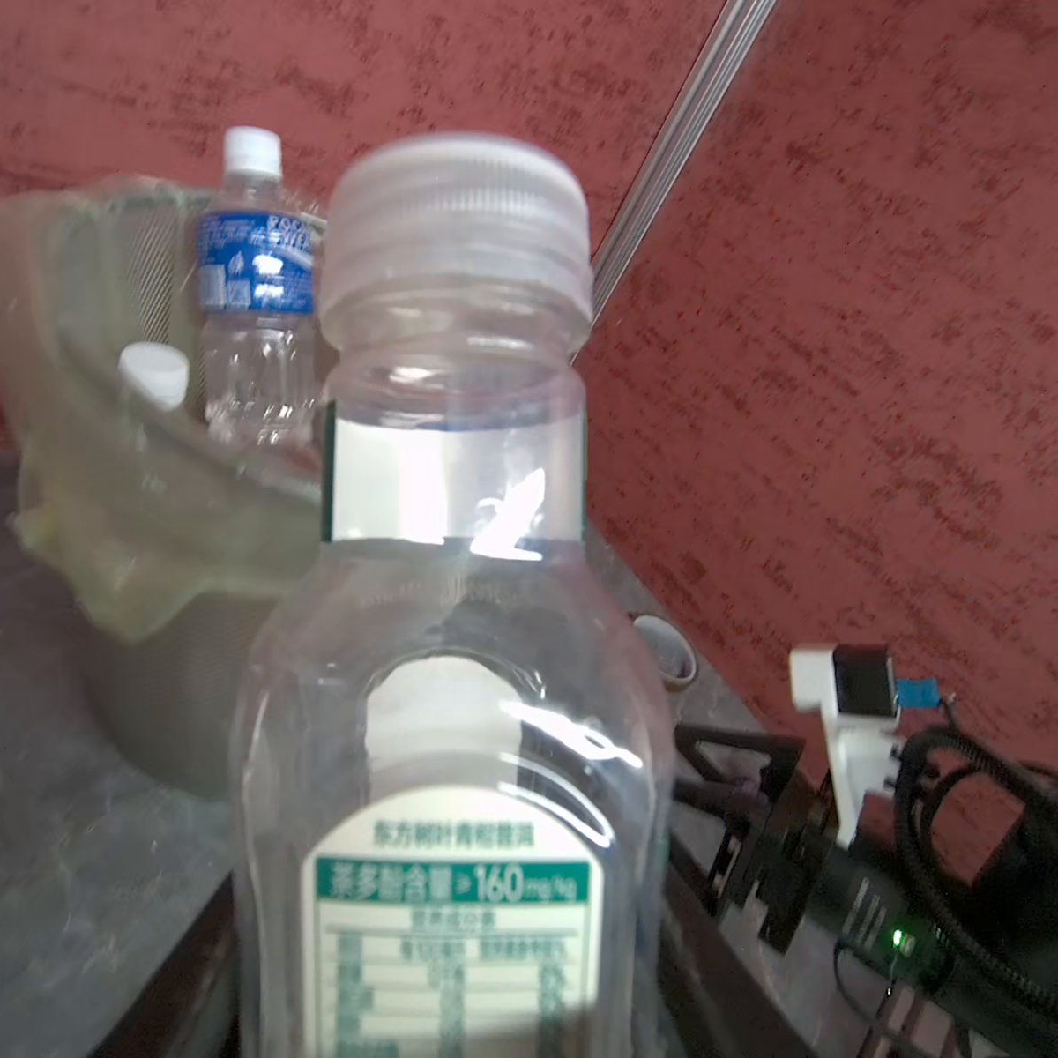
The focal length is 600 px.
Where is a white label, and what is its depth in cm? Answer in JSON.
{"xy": [450, 887], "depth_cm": 6.0}
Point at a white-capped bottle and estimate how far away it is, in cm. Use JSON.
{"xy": [444, 817], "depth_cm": 6.0}
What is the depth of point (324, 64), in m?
0.466
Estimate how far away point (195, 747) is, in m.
0.363
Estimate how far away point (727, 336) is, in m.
0.718
